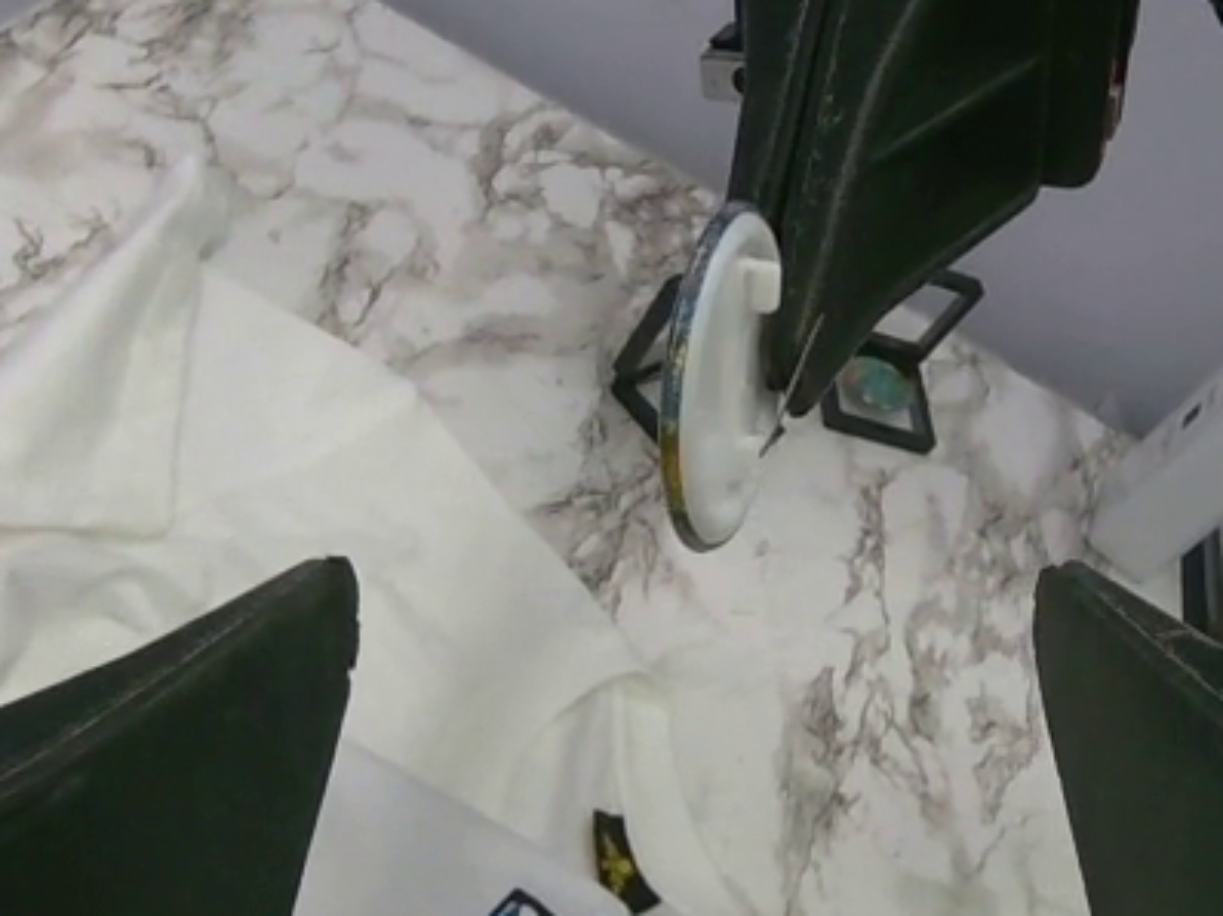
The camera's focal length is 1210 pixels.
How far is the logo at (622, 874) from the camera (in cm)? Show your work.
True size ≈ 4.0 cm
Opposite edges: (594, 813), (640, 913)
Size in the image = √((640 - 594)² + (913 - 813)²) = 110 px
Depth = focal length · true size / size in the image = 1210 · 4.0 / 110 = 44.0 cm
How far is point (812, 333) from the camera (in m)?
0.162
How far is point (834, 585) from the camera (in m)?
0.602
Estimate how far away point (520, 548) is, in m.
0.524
